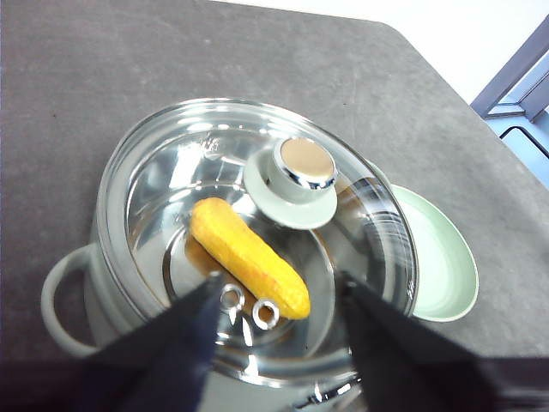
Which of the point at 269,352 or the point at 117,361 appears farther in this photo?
the point at 269,352

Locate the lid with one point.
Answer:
[258,223]

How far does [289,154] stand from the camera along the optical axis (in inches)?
9.84

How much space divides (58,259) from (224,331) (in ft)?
0.537

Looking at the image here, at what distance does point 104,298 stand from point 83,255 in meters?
0.030

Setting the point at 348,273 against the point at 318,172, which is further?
the point at 348,273

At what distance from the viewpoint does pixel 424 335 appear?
0.287 feet

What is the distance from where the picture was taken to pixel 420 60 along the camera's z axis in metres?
0.994

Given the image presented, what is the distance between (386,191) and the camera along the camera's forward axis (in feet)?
1.161

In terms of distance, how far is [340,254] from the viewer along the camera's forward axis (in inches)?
15.20

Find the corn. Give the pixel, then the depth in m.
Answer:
[250, 256], 0.326 m

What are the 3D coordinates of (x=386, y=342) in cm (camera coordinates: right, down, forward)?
(2.4, 3.1, 8.9)

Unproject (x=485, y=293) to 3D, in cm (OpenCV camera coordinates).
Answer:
(28.2, 11.9, 53.9)

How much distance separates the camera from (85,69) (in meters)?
0.506

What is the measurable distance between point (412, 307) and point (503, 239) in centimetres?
43.9

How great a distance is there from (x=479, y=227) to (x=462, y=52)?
3.157 ft

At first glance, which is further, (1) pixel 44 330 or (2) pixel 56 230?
(2) pixel 56 230

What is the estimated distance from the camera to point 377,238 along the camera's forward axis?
0.346 m

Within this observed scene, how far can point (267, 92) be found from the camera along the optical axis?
0.635 meters
